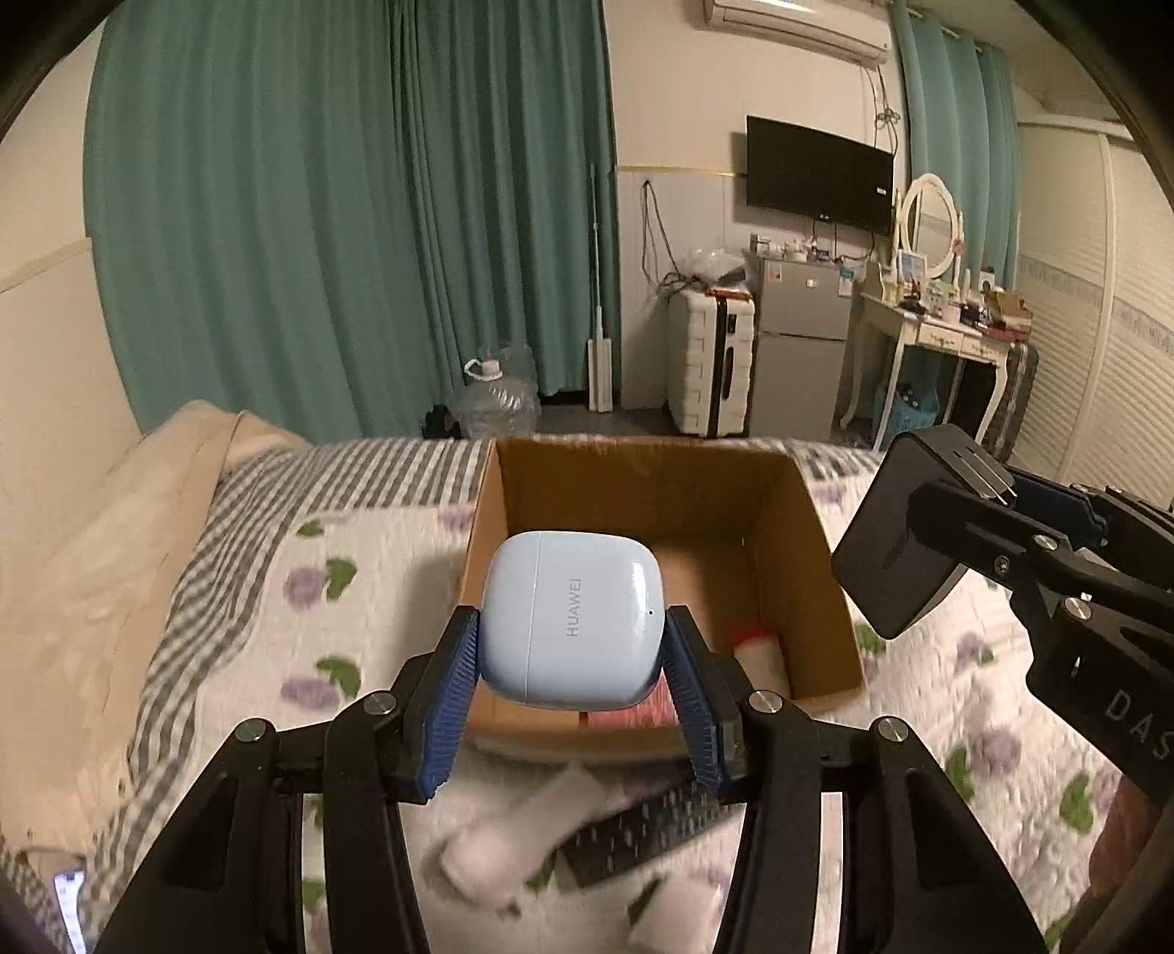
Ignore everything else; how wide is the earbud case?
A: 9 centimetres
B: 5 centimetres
B
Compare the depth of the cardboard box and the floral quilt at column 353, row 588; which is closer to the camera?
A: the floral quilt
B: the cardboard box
B
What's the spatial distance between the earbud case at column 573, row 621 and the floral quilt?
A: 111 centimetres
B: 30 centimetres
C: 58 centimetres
B
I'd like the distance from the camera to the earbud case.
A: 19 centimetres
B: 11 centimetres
B
